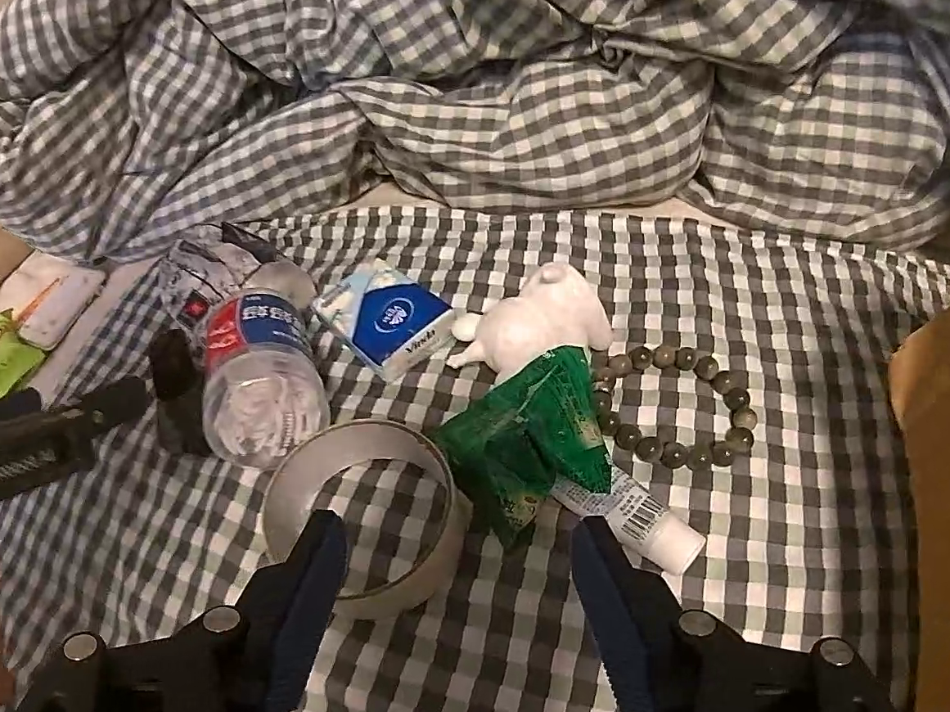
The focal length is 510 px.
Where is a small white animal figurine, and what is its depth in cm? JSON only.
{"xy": [541, 322], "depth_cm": 23.5}
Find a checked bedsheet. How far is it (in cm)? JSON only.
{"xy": [541, 662], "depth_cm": 17.1}
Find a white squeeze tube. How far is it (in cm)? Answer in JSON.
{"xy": [639, 519], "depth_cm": 18.6}
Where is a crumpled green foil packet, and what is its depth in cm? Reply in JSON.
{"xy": [533, 441], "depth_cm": 19.5}
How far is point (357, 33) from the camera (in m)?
0.30
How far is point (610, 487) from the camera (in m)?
0.20
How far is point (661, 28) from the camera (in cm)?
22.2
